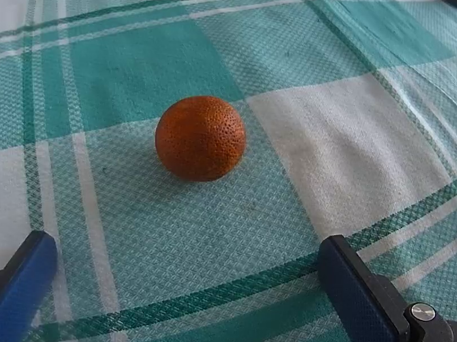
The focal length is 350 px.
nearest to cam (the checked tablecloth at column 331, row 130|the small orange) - the small orange
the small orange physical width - 0.032 m
